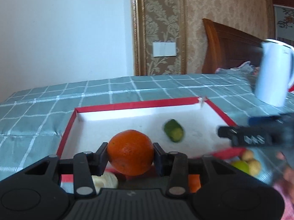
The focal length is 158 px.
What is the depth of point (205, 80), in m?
0.605
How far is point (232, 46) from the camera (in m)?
1.110
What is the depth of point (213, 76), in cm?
67.7
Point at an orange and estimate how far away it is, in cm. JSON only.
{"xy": [130, 152], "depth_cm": 11.9}
